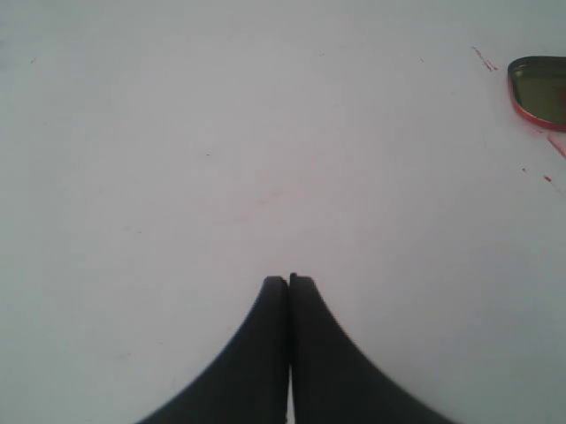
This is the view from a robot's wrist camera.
1. fingertips to the gold tin at 539,87, forward component along the approach axis only (cm)?
27.4
2. What left-right and up-down translation of the end effector aligns it with the gold tin at 539,87, leaving depth alone (cm)? Use signs: + is right and down.
21.4, -2.6
